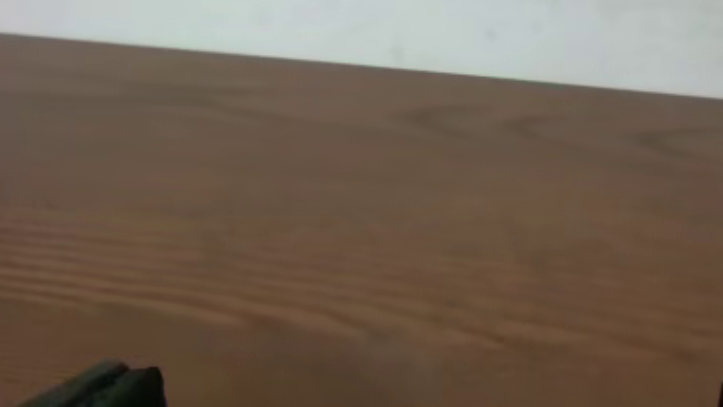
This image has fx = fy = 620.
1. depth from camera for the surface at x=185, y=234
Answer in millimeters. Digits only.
395
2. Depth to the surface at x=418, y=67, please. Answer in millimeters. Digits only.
607
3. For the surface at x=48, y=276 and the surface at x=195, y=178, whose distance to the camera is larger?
surface at x=195, y=178
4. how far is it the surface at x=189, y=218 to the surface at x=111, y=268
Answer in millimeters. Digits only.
56
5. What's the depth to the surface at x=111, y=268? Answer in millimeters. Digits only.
371
